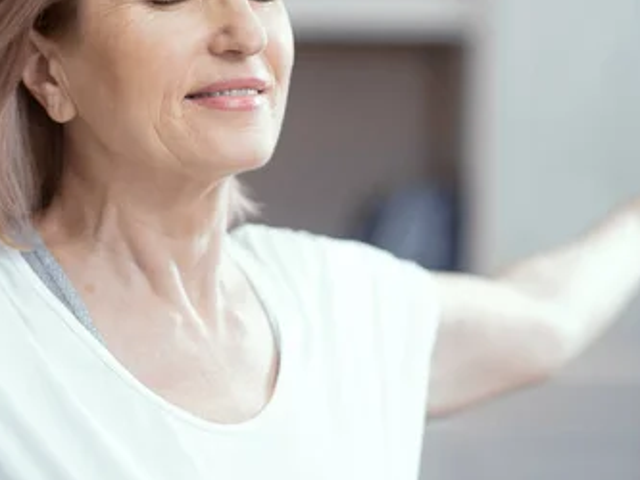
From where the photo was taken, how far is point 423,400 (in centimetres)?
120

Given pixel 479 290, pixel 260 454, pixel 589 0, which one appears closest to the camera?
pixel 260 454

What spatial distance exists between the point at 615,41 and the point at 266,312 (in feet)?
4.65

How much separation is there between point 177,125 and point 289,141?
1650 mm

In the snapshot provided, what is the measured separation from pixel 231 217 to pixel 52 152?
0.72ft

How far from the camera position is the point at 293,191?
8.73 ft

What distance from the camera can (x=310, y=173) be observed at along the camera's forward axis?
266cm

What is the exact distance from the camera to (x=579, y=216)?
243cm

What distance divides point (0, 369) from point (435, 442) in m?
1.55

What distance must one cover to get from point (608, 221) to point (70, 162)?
25.0 inches

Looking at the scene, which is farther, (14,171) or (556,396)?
(556,396)

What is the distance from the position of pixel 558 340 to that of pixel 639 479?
1266 millimetres

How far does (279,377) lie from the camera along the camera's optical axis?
1.09 metres

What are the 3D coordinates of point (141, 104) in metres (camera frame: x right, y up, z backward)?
(-0.14, 0.10, -1.01)

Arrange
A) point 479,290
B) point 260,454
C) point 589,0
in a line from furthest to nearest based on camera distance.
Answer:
point 589,0 → point 479,290 → point 260,454

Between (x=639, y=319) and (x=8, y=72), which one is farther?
(x=639, y=319)

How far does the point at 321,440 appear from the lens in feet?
3.51

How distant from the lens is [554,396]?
245 centimetres

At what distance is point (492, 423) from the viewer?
8.02ft

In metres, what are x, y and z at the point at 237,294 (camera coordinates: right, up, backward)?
(-0.07, -0.05, -1.17)

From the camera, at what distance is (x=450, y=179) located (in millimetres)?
2679

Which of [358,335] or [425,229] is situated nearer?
[358,335]

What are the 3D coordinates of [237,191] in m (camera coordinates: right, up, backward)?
(-0.08, 0.05, -1.27)
